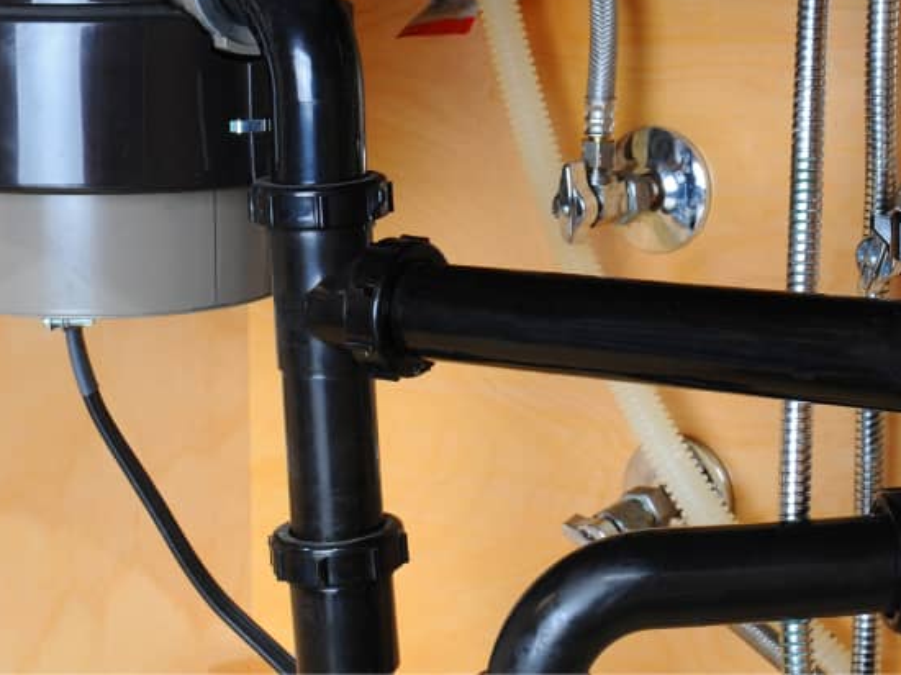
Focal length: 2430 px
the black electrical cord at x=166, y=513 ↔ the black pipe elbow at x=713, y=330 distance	15 inches
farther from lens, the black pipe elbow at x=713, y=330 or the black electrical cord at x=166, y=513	the black electrical cord
